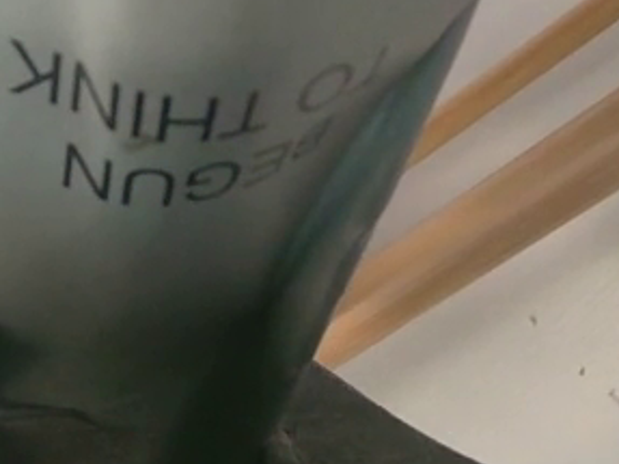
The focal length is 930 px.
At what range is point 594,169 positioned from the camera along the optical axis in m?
0.31

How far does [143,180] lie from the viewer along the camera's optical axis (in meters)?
0.07

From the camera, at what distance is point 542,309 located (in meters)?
0.40

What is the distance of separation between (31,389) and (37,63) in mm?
34

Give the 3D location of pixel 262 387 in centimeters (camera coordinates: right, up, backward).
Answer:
(-0.5, -1.4, -8.8)

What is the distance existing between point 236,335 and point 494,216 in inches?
9.79

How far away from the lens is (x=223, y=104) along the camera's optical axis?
6.4 cm

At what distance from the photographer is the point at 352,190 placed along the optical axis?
79 millimetres

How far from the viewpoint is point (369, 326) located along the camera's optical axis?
1.089ft

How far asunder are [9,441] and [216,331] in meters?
0.02

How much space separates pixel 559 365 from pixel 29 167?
13.66 inches

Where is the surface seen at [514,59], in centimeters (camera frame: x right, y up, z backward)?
(8.4, 7.4, -41.4)

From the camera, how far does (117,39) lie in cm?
5.9

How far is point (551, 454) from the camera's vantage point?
37.8 cm

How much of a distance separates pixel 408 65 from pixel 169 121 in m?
0.02

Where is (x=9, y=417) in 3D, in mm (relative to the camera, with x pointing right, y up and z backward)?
(-28, -18, -85)

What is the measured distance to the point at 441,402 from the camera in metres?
0.41
